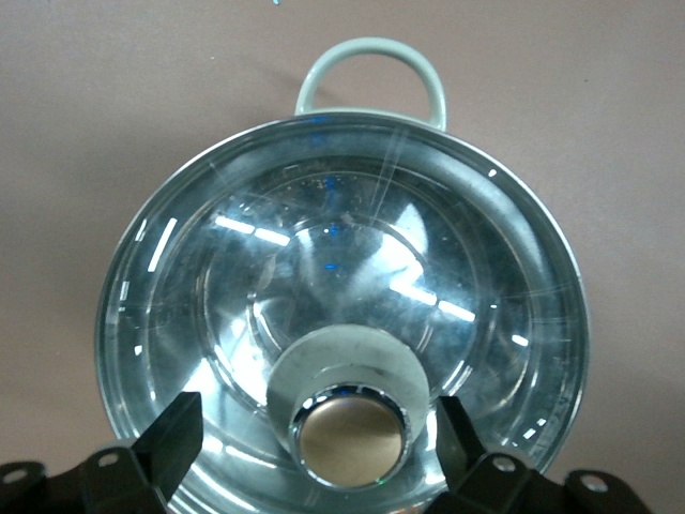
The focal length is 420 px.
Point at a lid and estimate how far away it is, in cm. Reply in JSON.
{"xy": [315, 222], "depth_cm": 25.6}
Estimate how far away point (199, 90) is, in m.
0.300
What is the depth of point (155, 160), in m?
0.310
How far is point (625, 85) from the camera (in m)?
0.305
